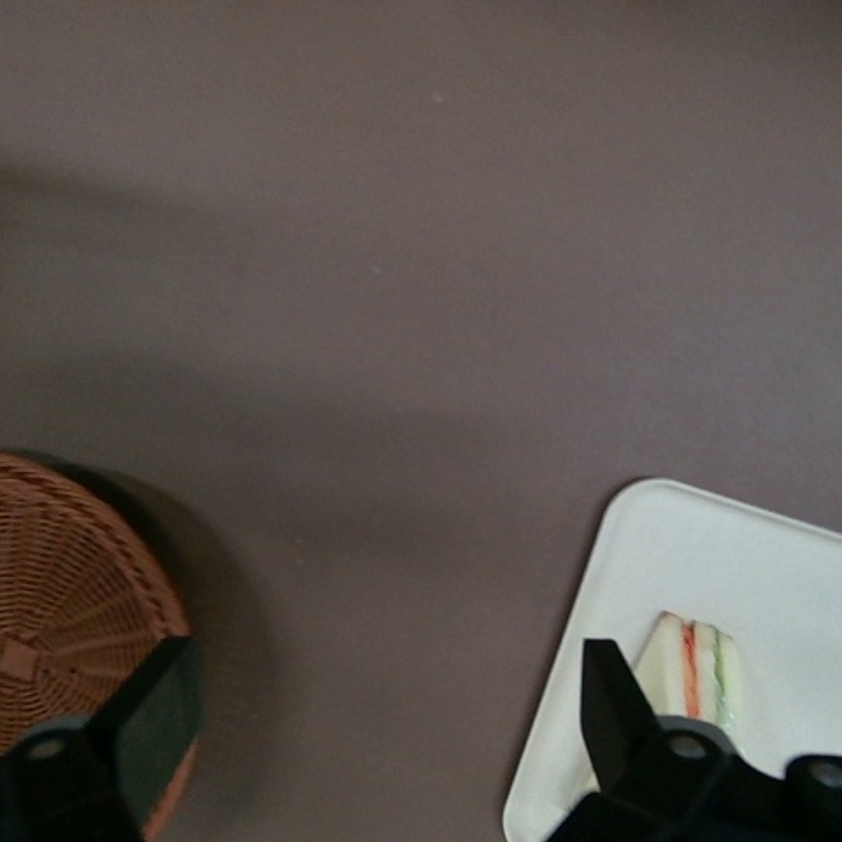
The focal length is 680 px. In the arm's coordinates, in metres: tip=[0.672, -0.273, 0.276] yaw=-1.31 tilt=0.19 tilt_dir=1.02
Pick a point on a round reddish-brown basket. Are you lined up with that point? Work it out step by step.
Round reddish-brown basket: pixel (27, 600)
Going straight down, the gripper lands at: (481, 498)
Offset right in the picture ≈ -0.310 m
Offset up in the picture ≈ -0.069 m
Picture right, in the arm's axes = (cos(yaw), sin(yaw)) = (cos(-1.31), sin(-1.31)) = (0.258, -0.966)
Picture up, in the arm's axes = (-sin(yaw), cos(yaw)) = (0.966, 0.258)
Move = offset right × picture right + offset up × picture up = -0.310 × (0.258, -0.966) + (-0.069) × (0.966, 0.258) = (-0.147, 0.282) m
Target = tip + move = (0.672, -0.273) + (-0.147, 0.282) = (0.525, 0.009) m
Length of the move = √((-0.147)² + 0.282²) = 0.318 m
Lined up (within 0.02 m)? 0.318 ≥ 0.02, so no
